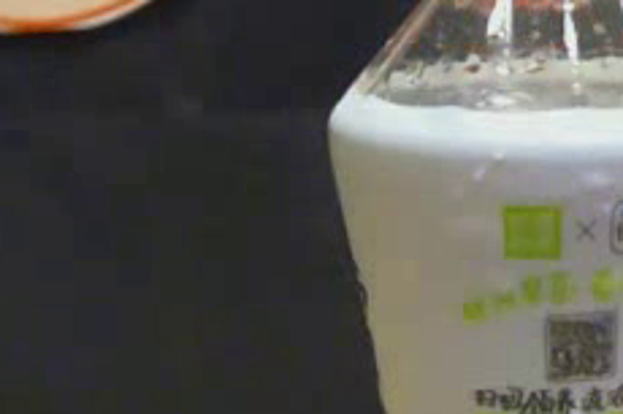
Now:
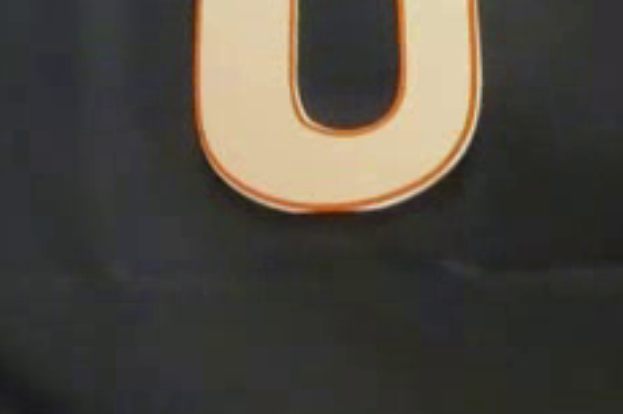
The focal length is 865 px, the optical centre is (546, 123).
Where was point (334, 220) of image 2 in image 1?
[45, 42]
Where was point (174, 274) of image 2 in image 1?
out of view
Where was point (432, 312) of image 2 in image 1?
[138, 162]
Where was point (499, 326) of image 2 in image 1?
[219, 183]
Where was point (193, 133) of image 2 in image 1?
out of view
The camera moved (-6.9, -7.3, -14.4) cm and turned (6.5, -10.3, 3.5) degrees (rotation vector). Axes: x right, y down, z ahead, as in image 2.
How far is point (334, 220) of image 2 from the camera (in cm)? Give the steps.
Match in image 1: (45, 42)
Lens distortion: too large to triangulate
Estimated depth ≈ 69.9 cm
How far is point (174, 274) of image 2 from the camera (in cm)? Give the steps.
Match in image 1: out of view, so can't triangulate
Estimated depth ≈ 70.2 cm
